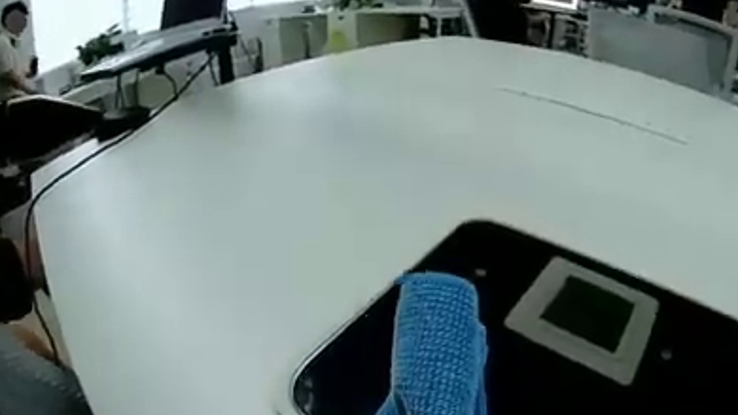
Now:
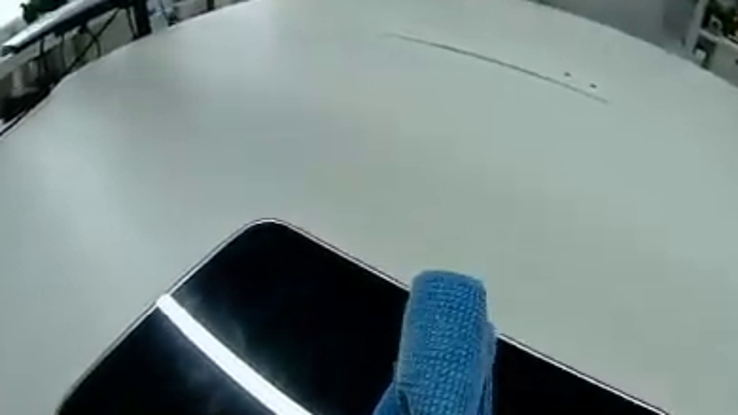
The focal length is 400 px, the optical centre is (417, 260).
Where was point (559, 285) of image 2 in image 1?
[698, 267]
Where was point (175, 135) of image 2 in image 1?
[335, 156]
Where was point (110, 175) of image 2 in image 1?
[276, 183]
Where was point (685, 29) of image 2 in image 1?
[723, 74]
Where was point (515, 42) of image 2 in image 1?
[594, 95]
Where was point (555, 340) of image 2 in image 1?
[708, 300]
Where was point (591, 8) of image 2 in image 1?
[640, 61]
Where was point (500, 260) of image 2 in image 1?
[656, 251]
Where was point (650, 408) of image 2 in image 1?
out of view
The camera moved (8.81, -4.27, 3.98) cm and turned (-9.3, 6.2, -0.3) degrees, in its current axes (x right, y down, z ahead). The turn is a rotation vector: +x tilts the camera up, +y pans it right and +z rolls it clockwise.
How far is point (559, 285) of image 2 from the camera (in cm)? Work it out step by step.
In image 1: (698, 267)
Lens distortion: too large to triangulate
Depth ≈ 18.8 cm
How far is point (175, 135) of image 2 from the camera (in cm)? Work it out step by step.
In image 1: (335, 156)
Lens distortion: too large to triangulate
Depth ≈ 26.5 cm
